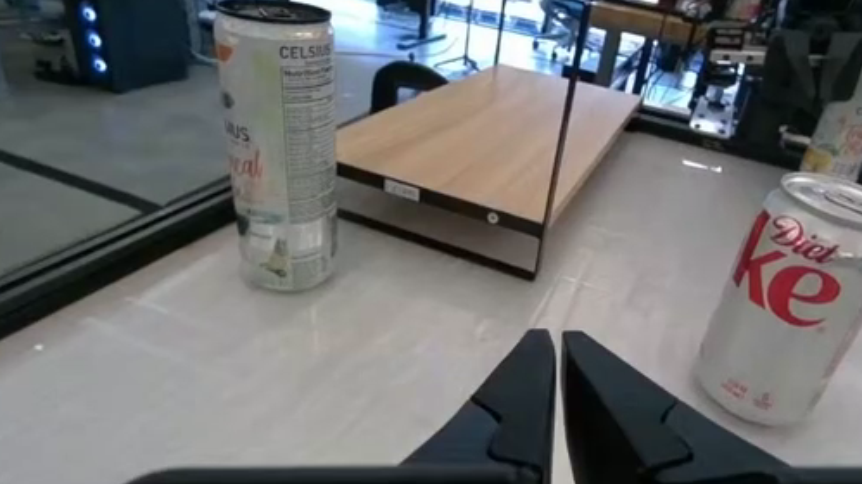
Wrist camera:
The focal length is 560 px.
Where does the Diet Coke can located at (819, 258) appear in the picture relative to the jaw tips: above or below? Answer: above
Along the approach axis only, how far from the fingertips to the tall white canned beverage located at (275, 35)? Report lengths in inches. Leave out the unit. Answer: 7.4
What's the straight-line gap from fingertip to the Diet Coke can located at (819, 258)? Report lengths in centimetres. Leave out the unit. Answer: 19.3
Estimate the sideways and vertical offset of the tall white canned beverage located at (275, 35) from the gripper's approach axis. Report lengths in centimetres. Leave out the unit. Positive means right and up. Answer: -11.9, 6.5
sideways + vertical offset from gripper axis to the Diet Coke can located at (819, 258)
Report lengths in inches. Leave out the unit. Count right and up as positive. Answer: 5.1, -1.2
